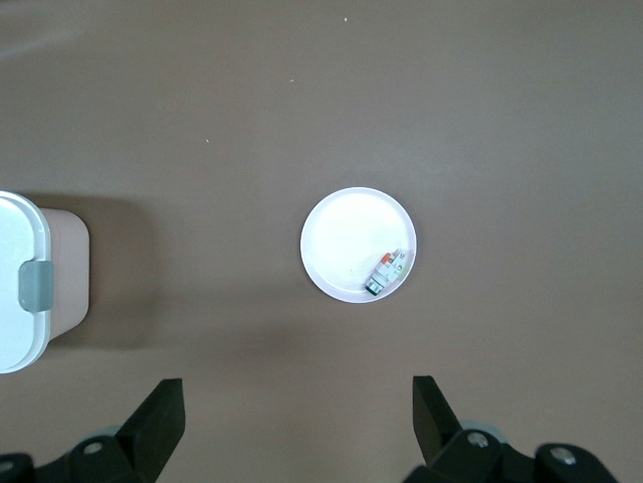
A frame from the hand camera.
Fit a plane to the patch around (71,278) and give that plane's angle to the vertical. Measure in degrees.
10
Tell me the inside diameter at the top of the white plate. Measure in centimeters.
17.2
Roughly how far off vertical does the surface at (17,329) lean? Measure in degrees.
84
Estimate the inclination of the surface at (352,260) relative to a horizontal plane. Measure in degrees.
1
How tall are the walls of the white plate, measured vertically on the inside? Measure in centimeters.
1.5
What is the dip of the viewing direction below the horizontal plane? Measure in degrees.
86
